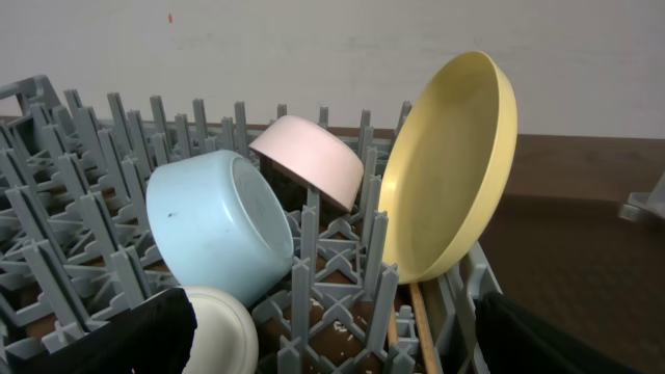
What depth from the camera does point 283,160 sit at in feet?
0.913

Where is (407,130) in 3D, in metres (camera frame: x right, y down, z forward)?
(0.073, -0.058, 0.340)

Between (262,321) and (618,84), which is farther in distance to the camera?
(618,84)

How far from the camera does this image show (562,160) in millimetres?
556

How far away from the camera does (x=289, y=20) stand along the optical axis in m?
0.520

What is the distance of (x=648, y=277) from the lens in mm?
337

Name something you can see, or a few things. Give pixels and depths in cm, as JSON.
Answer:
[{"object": "chopstick", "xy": [422, 332], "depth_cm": 24.5}, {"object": "plate", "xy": [448, 165], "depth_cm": 27.7}]

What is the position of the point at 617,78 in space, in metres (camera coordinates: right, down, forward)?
(0.505, -0.195, 0.597)

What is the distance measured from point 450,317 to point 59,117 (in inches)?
21.55

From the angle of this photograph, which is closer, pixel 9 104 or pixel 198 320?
pixel 198 320

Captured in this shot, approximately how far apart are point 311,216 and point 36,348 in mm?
207

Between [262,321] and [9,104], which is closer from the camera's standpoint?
[262,321]

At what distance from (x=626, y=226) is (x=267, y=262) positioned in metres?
0.442

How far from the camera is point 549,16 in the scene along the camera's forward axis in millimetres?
538

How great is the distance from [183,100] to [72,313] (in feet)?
1.391

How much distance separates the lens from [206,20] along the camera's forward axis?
514mm

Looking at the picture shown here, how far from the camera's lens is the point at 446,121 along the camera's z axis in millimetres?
298

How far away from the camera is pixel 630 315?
0.295 m
